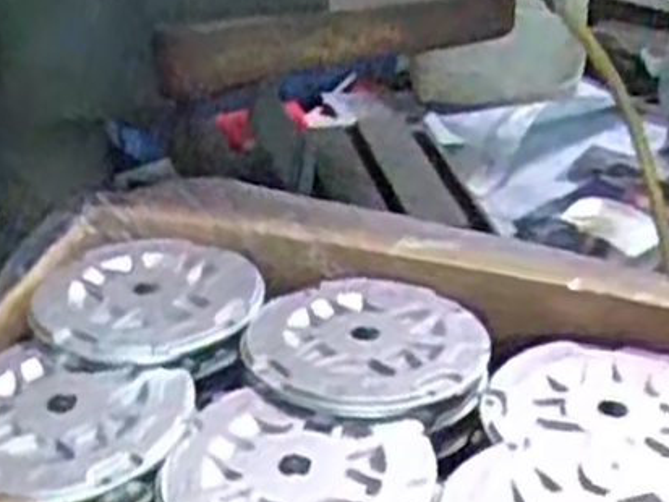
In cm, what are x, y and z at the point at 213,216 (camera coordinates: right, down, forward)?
(-8.1, -2.3, 83.4)

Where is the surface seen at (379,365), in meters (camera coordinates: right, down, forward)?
(0.025, 0.063, 0.692)

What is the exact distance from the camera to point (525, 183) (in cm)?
117.9

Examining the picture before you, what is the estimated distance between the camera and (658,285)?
2.391 ft

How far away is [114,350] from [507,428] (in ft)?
0.73

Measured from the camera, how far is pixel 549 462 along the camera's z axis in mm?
627

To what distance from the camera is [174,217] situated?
824 millimetres

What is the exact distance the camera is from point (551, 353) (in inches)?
28.20

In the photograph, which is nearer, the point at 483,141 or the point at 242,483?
the point at 242,483

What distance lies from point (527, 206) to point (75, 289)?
53.2 cm

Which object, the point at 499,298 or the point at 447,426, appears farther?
the point at 499,298

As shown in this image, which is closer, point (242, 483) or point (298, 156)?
point (242, 483)

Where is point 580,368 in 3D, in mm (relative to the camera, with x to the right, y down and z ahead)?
(139, 66, 710)

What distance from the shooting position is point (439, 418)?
66.5cm

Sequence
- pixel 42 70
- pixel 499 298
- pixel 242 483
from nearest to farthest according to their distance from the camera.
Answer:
pixel 242 483
pixel 499 298
pixel 42 70

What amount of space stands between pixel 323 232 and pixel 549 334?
0.536 ft

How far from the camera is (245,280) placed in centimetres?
76.1

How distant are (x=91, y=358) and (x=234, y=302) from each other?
9.2cm

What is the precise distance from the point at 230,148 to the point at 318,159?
80 mm

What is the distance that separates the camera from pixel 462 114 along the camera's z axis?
121.9 centimetres

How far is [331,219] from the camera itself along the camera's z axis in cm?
82.9

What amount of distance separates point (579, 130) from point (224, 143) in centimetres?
35.5

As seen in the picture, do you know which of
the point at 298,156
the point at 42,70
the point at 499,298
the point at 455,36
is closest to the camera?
the point at 499,298
